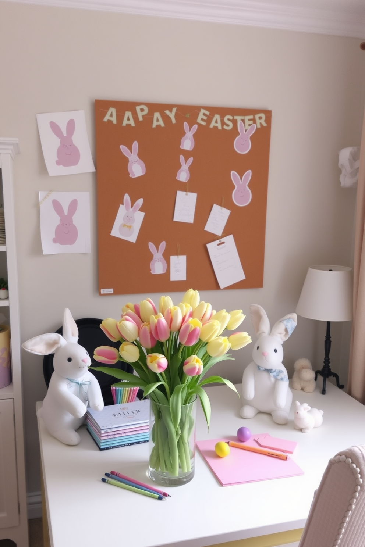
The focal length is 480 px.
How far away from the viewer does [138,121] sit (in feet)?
6.49

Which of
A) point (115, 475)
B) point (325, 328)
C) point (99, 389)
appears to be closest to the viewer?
point (115, 475)

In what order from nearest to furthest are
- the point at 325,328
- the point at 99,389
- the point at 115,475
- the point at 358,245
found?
the point at 115,475 < the point at 99,389 < the point at 358,245 < the point at 325,328

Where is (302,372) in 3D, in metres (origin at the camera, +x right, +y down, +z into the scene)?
(0.53, 0.44, 2.12)

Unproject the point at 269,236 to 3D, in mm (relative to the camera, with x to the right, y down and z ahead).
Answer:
(410, -174, 2262)

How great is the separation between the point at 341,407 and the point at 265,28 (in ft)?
5.37

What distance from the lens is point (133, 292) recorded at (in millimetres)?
2086

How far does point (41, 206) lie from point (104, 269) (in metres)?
0.36

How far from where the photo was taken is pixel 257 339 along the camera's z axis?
1988mm

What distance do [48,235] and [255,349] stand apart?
0.95 meters

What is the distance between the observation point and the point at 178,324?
1267 millimetres

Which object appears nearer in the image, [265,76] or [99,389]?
[99,389]

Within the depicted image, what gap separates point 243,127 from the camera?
2.11 meters

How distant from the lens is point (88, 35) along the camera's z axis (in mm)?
1893

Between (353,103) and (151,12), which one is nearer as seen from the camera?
(151,12)

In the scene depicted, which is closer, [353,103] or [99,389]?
[99,389]

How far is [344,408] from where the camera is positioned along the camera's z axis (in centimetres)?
195

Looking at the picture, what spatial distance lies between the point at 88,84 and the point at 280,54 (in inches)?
33.9

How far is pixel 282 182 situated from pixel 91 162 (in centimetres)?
88

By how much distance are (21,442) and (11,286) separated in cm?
61

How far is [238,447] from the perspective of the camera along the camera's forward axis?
160 centimetres

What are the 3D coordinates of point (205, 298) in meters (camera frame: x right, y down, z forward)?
(0.11, 0.11, 2.20)

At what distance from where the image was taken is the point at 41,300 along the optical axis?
2012mm
